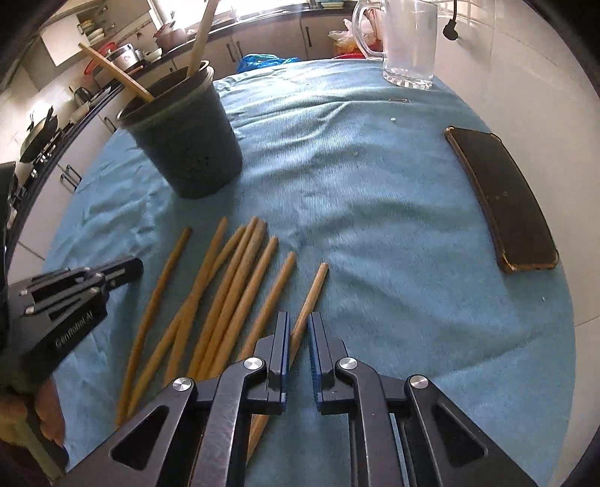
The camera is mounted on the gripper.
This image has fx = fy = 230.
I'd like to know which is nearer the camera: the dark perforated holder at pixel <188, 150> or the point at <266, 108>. Between the point at <266, 108> and the dark perforated holder at pixel <188, 150>, the nearer to the camera turns out to be the dark perforated holder at pixel <188, 150>.
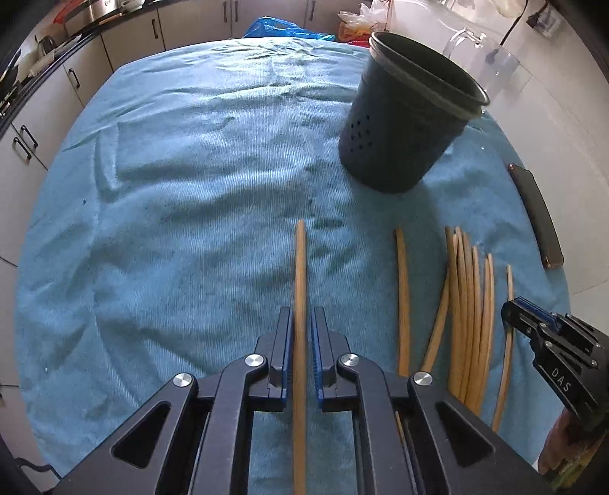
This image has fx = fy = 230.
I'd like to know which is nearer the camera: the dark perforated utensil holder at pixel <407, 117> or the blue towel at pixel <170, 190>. Between the blue towel at pixel <170, 190> and the dark perforated utensil holder at pixel <407, 117>, the nearer to the camera turns out to be the dark perforated utensil holder.
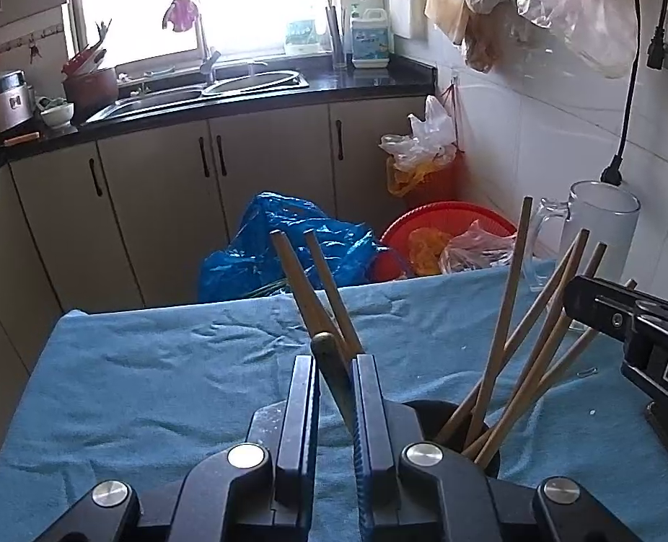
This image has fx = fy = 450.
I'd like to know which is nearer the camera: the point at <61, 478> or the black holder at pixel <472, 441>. Between the black holder at pixel <472, 441> and the point at <61, 478>, the nearer to the camera turns out to be the black holder at pixel <472, 441>.
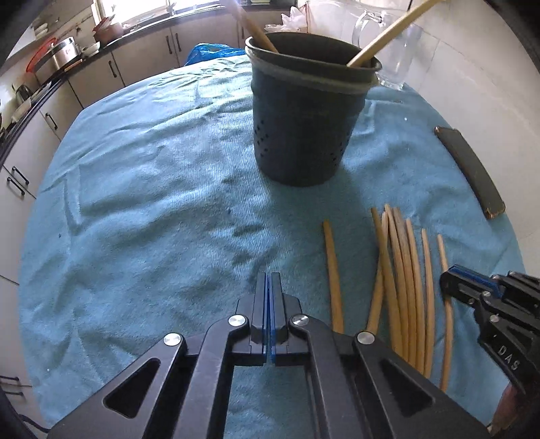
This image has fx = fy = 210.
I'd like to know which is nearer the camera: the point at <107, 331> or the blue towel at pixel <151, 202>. Between the blue towel at pixel <151, 202> and the point at <107, 331>, the nearer to the camera turns out to be the point at <107, 331>.
